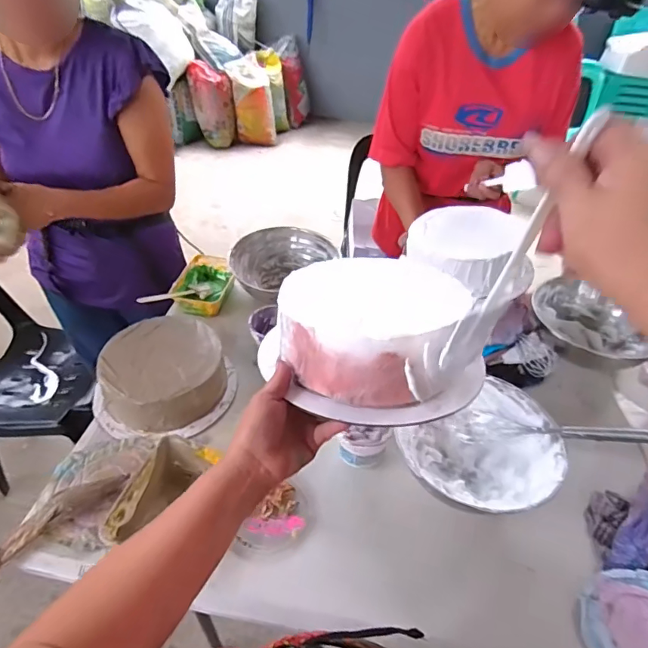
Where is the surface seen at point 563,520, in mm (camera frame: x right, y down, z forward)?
(335, 275, 635)

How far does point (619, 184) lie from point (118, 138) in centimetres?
81.5

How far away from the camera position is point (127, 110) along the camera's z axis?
0.78m

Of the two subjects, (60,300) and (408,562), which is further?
(60,300)

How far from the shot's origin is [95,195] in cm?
77.6

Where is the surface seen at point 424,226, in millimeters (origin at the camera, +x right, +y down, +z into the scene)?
(184, -177, 829)

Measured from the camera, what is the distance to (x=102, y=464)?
683 mm

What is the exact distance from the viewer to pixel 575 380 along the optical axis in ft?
2.81

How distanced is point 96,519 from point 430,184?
3.031ft

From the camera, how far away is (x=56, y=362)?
1280 millimetres

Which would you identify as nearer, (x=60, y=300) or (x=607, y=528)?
(x=607, y=528)

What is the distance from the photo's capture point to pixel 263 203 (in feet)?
8.61

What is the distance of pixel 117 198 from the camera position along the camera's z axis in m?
0.81

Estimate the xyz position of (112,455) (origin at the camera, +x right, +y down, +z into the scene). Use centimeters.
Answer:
(-32.2, 20.0, 69.4)

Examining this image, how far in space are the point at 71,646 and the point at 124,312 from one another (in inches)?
31.05

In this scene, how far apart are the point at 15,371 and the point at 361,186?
128.5 centimetres

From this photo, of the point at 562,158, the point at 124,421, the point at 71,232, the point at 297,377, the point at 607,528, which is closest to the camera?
the point at 562,158

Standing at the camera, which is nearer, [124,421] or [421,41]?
[124,421]

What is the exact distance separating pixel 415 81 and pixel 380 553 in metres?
0.91

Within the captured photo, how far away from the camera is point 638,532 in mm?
620

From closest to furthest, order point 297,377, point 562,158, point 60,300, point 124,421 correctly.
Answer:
point 562,158, point 297,377, point 124,421, point 60,300

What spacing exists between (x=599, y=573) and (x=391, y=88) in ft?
3.09

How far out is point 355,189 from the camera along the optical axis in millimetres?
1743
